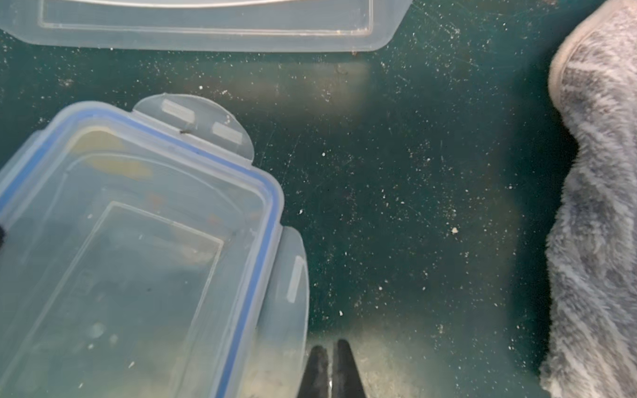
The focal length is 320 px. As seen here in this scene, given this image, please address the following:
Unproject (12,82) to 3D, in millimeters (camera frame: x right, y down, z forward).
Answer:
(-174, -61, 178)

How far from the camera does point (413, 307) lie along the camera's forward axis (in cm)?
17.6

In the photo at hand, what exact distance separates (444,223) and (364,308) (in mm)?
64

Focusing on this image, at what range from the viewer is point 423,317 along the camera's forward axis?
17.5cm

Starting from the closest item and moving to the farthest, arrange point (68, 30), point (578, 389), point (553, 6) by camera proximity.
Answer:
point (578, 389)
point (68, 30)
point (553, 6)

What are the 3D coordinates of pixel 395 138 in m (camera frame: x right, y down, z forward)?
(0.046, -0.034, 0.187)

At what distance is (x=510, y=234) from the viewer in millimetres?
183

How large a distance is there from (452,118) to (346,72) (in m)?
0.069

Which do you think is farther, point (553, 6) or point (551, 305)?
point (553, 6)

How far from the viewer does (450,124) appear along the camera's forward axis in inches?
7.46

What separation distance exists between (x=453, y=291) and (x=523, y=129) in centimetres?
10.2

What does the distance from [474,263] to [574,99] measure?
0.101 metres

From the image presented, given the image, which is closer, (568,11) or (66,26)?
(66,26)

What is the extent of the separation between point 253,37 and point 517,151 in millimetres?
172

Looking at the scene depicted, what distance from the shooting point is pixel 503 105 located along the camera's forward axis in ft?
0.632

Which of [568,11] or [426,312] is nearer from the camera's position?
[426,312]

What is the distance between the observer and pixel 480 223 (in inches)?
7.20

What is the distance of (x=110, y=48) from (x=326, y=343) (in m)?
0.200

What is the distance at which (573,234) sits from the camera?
0.539 ft

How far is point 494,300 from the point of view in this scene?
7.00 inches

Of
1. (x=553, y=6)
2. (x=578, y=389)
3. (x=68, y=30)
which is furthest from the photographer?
(x=553, y=6)

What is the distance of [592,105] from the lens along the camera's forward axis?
16.4cm

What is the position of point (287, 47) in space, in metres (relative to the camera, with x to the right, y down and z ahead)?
(-0.019, -0.086, 0.189)
